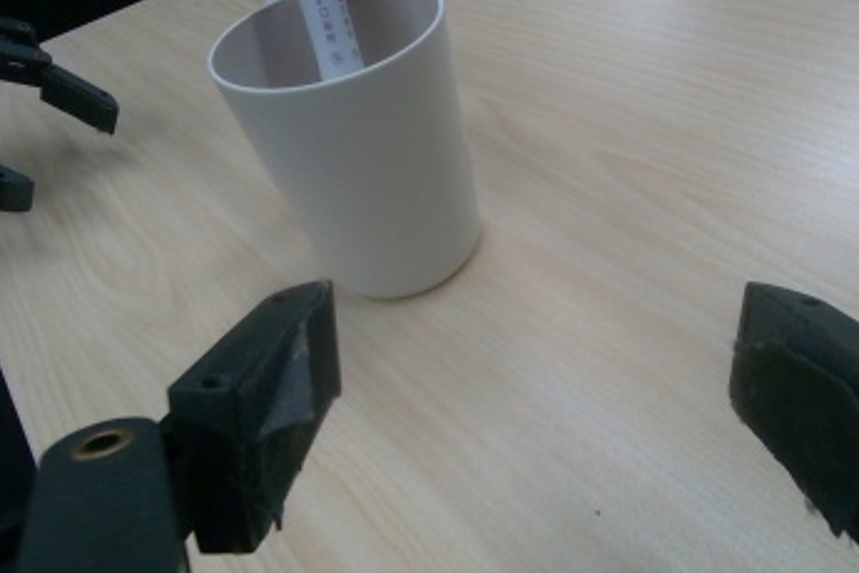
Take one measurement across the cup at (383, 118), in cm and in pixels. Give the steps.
Actual size ≈ 6.7 cm
Opposite edges: (277, 183), (452, 78)
Size in pixels = √((452 - 277)² + (183 - 78)²) = 204 px
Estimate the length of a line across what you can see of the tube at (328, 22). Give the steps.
Actual size ≈ 1.3 cm
Opposite edges: (308, 29), (348, 16)
Size in pixels = √((348 - 308)² + (29 - 16)²) = 42 px
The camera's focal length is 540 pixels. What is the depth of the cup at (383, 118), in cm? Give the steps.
Depth = focal length × actual size / size in pixels = 540 × 6.7 / 204 = 17.7 cm
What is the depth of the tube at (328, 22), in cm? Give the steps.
Depth = focal length × actual size / size in pixels = 540 × 1.3 / 42 = 16.7 cm
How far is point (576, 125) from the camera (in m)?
0.282
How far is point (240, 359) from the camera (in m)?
0.071
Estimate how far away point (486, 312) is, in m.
0.211
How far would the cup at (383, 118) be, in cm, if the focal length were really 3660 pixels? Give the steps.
Depth = focal length × actual size / size in pixels = 3660 × 6.7 / 204 = 120.2 cm
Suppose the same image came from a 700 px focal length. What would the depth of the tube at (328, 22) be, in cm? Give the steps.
Depth = focal length × actual size / size in pixels = 700 × 1.3 / 42 = 21.7 cm
